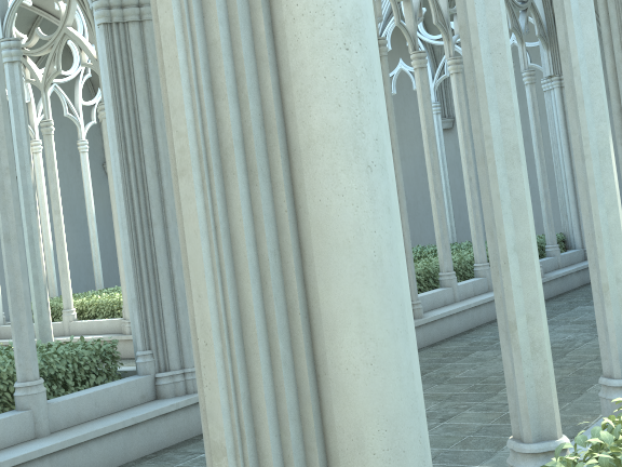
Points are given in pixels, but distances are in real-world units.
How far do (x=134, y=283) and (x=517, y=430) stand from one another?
5.28 m

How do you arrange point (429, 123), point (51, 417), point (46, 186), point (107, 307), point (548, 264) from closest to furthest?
point (51, 417), point (429, 123), point (107, 307), point (548, 264), point (46, 186)

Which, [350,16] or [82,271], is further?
[82,271]

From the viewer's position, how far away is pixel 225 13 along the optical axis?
2.32m

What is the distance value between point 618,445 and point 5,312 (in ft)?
69.8

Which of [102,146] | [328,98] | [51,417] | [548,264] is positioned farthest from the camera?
[102,146]

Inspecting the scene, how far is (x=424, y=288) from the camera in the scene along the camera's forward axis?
47.4ft

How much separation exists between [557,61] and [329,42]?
58.8ft

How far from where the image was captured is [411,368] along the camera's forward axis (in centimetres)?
239

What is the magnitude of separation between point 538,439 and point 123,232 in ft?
18.3

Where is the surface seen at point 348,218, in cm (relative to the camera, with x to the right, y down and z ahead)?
(9, -4, 232)

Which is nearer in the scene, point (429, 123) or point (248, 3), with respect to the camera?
point (248, 3)

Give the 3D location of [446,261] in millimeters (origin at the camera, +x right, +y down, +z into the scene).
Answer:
(1966, 397, 14171)

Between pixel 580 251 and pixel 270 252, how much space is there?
17670mm

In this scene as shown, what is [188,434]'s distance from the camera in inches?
336

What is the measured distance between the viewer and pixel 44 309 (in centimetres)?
979

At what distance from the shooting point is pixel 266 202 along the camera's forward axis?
7.66ft

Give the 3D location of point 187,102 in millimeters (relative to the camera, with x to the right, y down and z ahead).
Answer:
(-297, -315, 2277)

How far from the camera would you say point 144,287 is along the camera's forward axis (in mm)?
8682

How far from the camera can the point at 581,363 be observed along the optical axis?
10.1m

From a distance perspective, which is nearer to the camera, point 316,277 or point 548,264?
point 316,277

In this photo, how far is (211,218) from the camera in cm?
229

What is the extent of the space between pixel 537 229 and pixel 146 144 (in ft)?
58.0
